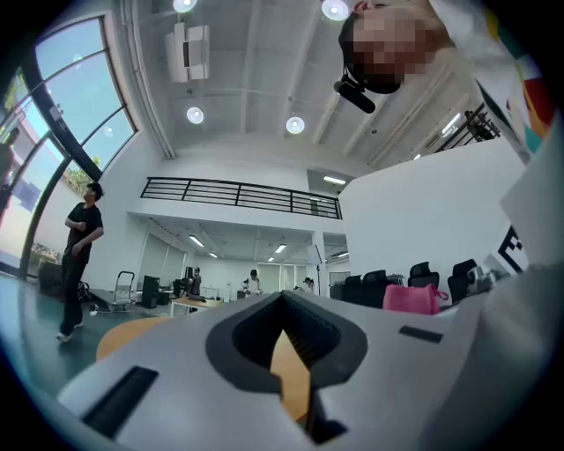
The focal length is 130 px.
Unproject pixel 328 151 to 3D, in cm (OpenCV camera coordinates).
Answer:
(189.4, -306.9, 494.2)

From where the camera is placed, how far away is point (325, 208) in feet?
14.400

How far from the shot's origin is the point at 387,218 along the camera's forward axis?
8.721ft

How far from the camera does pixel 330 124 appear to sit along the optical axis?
3.917 meters

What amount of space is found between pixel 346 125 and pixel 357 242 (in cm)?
410.7

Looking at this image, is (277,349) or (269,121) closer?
(277,349)

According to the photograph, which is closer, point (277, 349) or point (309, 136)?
point (277, 349)

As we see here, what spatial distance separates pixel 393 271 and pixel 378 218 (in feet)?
4.292

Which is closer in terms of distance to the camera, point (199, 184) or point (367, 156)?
point (199, 184)

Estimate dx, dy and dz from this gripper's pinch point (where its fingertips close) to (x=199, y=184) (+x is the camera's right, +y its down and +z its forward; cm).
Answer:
(-239.3, -125.8, 330.0)

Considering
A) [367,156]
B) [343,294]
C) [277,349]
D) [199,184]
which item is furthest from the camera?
[367,156]

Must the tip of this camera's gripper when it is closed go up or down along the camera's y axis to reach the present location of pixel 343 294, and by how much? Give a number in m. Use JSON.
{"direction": "down", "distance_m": 1.337}

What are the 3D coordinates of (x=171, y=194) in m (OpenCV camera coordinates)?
(-3.121, -0.901, 3.079)

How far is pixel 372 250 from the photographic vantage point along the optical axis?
2.942m

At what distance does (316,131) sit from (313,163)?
1.207m

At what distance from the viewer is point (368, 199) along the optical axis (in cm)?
326.7

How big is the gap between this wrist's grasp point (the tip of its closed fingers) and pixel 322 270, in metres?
3.470

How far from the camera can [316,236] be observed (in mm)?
3798

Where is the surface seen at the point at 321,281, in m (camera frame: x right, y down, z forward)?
(0.966, 1.379, 3.114)

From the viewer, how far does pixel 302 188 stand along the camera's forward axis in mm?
4401

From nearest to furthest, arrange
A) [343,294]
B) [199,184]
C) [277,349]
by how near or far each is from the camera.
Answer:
[277,349] → [343,294] → [199,184]

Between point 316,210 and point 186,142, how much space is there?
517.7cm

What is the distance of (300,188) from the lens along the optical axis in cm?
436.6

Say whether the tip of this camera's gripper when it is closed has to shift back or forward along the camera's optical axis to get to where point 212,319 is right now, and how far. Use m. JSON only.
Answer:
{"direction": "back", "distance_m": 0.051}

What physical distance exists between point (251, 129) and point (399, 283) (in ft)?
18.983

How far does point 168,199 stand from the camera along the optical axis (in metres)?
2.850

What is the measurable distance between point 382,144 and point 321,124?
259.8 cm
